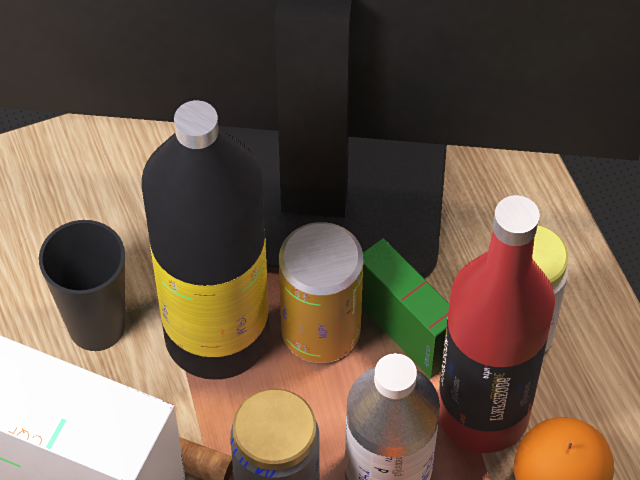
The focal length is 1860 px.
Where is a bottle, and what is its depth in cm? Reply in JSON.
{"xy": [496, 336], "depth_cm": 133.0}
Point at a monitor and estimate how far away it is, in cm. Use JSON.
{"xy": [344, 90], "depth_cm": 143.8}
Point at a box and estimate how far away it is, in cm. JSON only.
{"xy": [404, 306], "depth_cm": 148.0}
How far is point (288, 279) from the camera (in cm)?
143.8
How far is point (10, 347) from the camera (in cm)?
128.7
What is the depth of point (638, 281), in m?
2.283
